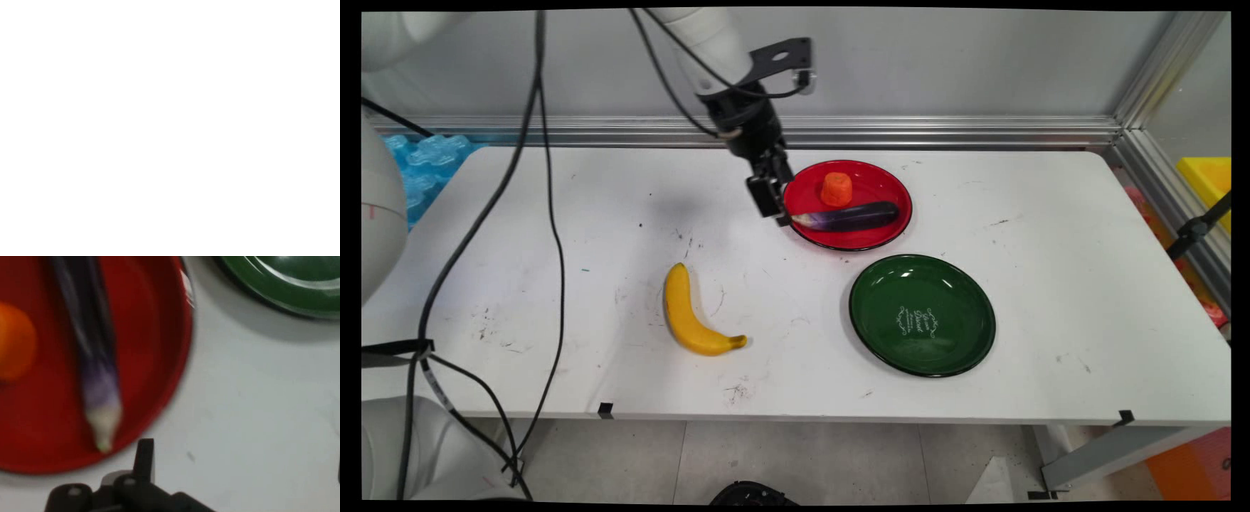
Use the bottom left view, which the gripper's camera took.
- I'd like to know the distance between the eggplant at column 85, row 341 and the red plate at column 154, row 369. No need to be exact.
- Looks like 6 cm.
- Estimate the distance between the camera and pixel column 58, row 336. No need to be exact.
- 36 cm.
- What distance is there between pixel column 48, row 339 and pixel column 149, row 313? No need to be exact.
- About 9 cm, straight-line.
- How far is it from pixel column 58, row 336 over to pixel column 86, row 470? No need to be exact.
- Around 12 cm.
- For this image, determine the depth of the eggplant at column 85, row 341. No need to be exact.
- About 33 cm from the camera.
- Estimate how far pixel column 253, row 509 lies from pixel column 76, row 459 in the physical scene. No need to be exact.
- 15 cm or so.
- How far off is the red plate at column 154, row 369 from whoever took this picture? No need to be exact.
- 36 cm or so.
